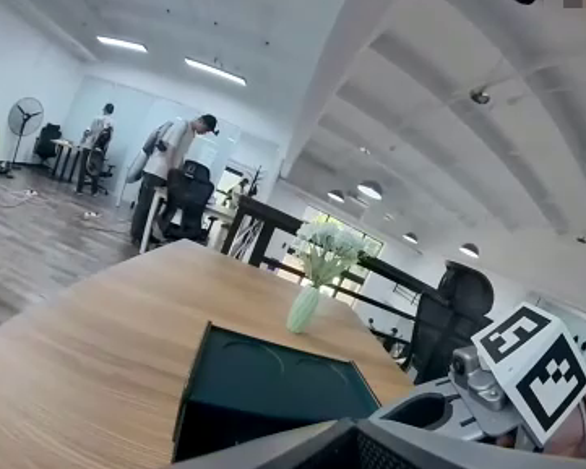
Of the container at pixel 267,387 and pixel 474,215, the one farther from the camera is pixel 474,215.
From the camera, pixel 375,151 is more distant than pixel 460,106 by 2.49 m.
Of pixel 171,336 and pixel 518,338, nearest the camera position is pixel 518,338.
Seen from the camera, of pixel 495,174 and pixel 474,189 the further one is pixel 474,189.
